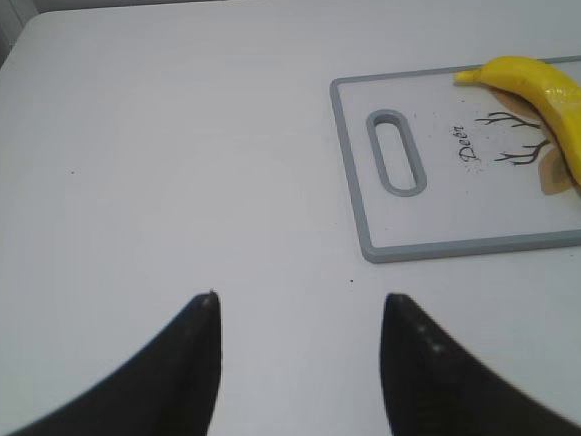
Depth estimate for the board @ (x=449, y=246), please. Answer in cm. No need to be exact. 39 centimeters
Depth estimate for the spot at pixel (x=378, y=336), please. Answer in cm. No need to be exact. 36 centimeters
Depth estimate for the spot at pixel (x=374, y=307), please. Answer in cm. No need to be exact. 37 centimeters
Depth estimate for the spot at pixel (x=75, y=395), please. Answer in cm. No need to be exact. 35 centimeters
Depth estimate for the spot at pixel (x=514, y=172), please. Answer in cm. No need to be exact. 43 centimeters
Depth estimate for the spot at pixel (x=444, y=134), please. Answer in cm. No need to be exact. 47 centimeters
